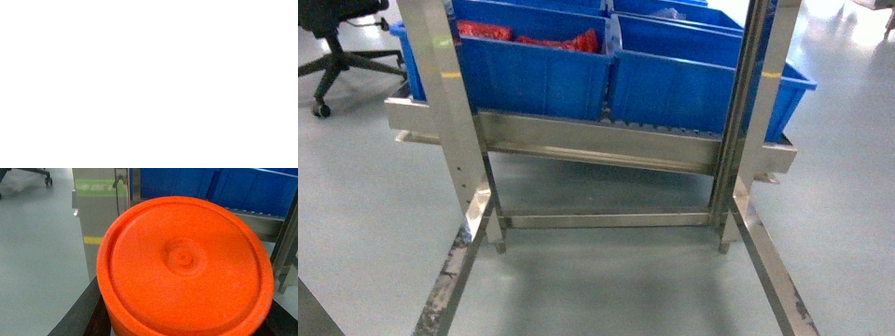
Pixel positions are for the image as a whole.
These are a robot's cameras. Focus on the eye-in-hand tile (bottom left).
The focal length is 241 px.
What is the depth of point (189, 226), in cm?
7.0
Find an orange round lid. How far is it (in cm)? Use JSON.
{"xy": [185, 270], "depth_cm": 6.6}
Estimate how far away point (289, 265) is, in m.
0.869
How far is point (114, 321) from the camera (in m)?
0.064
